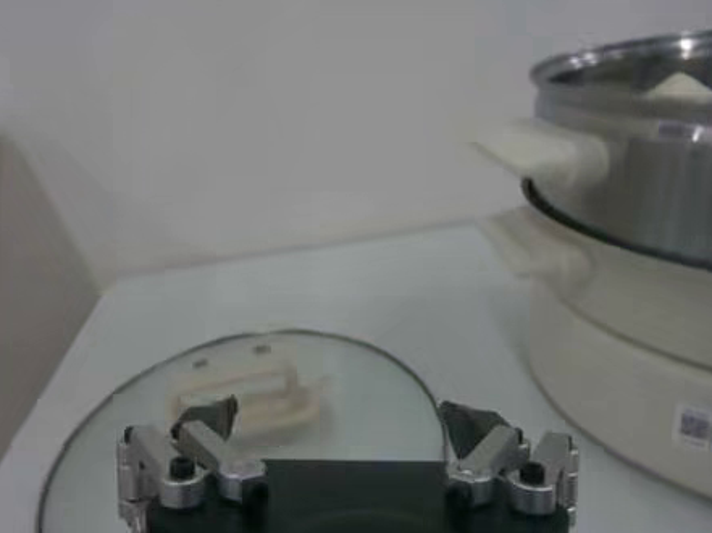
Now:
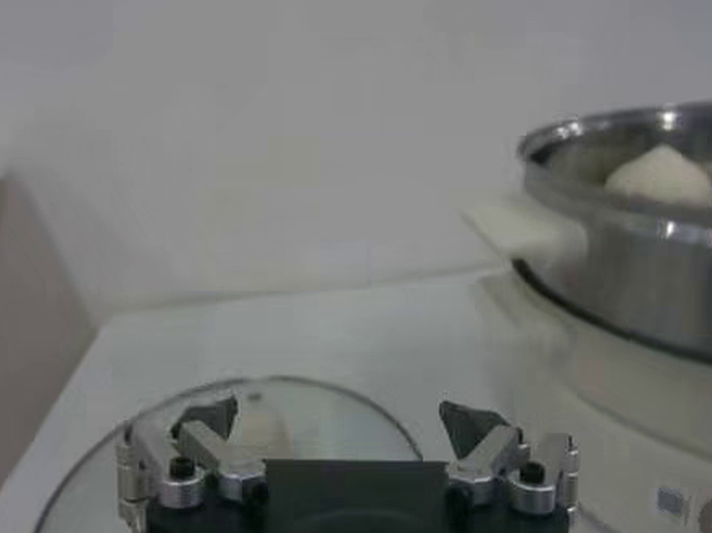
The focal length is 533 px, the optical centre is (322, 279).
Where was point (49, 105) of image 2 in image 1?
[39, 61]
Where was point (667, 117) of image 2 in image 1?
[684, 44]
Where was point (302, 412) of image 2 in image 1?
[311, 363]
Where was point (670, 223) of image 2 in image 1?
[698, 127]
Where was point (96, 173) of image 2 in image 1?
[91, 132]
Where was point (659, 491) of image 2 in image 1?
[683, 416]
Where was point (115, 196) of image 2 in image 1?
[111, 155]
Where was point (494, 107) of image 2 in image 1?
[499, 51]
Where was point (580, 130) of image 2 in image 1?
[595, 60]
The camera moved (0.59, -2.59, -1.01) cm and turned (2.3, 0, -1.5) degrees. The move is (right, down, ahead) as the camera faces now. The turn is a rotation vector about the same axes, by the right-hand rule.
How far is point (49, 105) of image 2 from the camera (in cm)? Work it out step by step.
Same point in image 1: (39, 61)
Lens distortion: small
With the camera's turn undone = (39, 61) rotated by (-2.3, 0, 1.5) degrees = (49, 78)
Shift in y = 78 - 105 = -27 px
Pixels from centre = 78 - 279 = -201 px
Depth = (focal length * move down - pixels from centre * move ahead) / shift = (533 * (-2.59) - (-201) * (-1.01)) / (-27) = (-1380.47 - 203.01) / (-27) = -1583.48 / (-27) = 58.6 cm
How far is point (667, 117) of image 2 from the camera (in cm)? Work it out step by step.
Same point in image 1: (684, 44)
Lens distortion: small
With the camera's turn undone = (684, 44) rotated by (-2.3, 0, 1.5) degrees = (684, 78)
Shift in y = 78 - 117 = -39 px
Pixels from centre = 78 - 279 = -201 px
Depth = (focal length * move down - pixels from centre * move ahead) / shift = (533 * (-2.59) - (-201) * (-1.01)) / (-39) = (-1380.47 - 203.01) / (-39) = -1583.48 / (-39) = 40.6 cm
